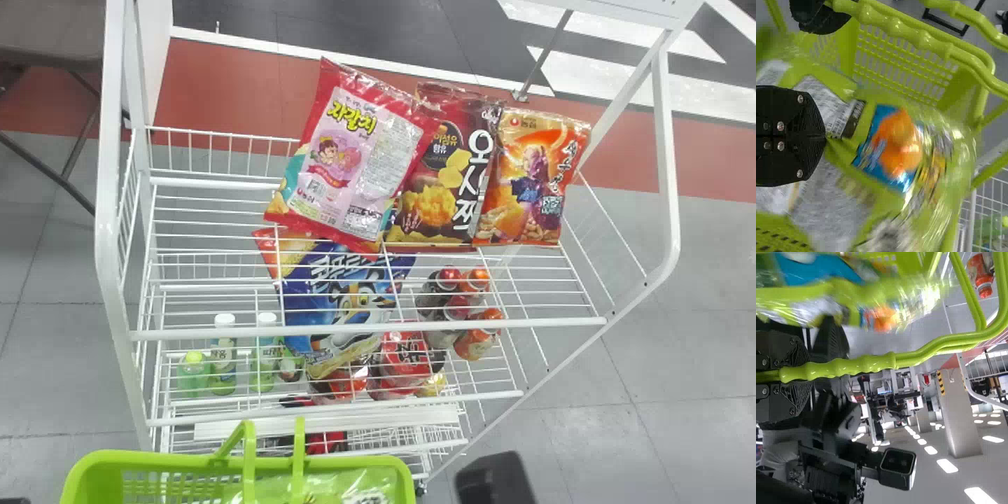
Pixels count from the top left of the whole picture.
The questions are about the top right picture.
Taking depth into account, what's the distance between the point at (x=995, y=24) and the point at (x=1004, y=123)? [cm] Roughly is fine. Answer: 93 centimeters
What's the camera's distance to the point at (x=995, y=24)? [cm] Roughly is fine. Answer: 206 centimeters
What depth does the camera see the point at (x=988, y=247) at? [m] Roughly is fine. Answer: 0.69 meters
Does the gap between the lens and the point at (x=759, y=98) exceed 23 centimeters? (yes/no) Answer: no
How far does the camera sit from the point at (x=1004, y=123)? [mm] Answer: 1647 millimeters
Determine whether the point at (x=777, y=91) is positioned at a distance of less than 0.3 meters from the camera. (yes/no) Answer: yes
